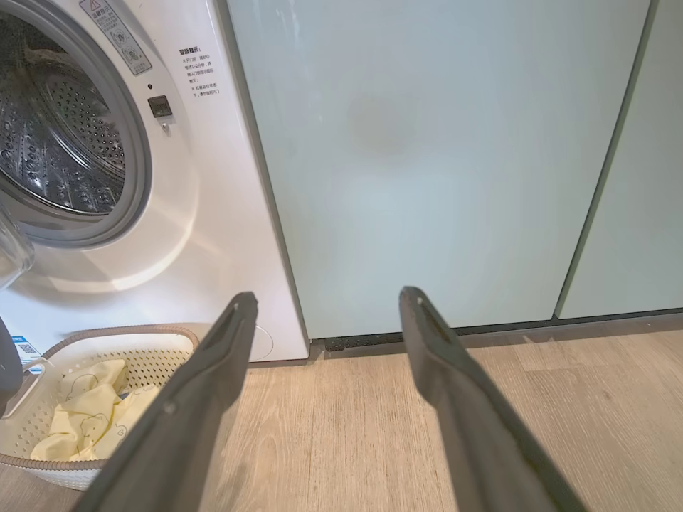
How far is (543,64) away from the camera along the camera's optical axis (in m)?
0.36

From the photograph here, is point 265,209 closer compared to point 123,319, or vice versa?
point 265,209

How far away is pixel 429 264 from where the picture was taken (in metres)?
0.52

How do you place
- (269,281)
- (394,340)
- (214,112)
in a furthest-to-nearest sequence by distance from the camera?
(394,340) → (269,281) → (214,112)

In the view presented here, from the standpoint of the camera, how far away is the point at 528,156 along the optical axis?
424 millimetres

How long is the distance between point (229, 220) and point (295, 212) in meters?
0.09

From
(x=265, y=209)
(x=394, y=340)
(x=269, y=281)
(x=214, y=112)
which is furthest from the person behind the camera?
(x=394, y=340)

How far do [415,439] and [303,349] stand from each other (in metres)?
0.23

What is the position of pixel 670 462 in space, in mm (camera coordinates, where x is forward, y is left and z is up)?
(470, -454, -285)

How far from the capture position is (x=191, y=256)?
495 mm

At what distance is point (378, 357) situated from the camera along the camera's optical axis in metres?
0.67

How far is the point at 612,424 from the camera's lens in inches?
20.63

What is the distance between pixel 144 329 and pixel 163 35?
455 millimetres

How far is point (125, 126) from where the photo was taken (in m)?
0.40

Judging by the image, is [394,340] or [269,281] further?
[394,340]

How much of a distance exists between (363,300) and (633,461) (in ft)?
1.43

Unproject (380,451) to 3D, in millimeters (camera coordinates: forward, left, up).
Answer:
(522, -57, -292)

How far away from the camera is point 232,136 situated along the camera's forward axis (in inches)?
15.50

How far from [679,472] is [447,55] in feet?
2.03

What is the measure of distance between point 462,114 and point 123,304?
1.870 feet

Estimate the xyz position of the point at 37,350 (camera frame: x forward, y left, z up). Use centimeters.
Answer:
(63.0, 58.3, -18.1)

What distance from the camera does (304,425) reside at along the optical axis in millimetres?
564

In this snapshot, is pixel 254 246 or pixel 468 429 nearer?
pixel 468 429
